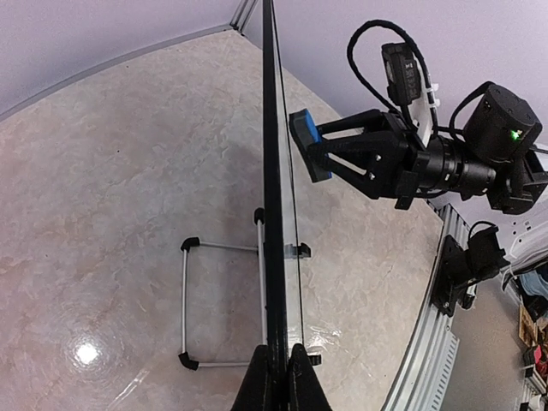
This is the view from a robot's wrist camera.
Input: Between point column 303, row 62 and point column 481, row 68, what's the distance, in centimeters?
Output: 42.4 centimeters
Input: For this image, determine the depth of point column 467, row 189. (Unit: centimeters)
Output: 27.5 centimeters
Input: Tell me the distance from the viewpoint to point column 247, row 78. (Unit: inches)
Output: 22.7 inches
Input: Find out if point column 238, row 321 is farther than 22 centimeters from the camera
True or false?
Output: true
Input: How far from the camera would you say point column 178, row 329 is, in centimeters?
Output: 30.9 centimeters
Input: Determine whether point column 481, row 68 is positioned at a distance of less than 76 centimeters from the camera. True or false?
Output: true
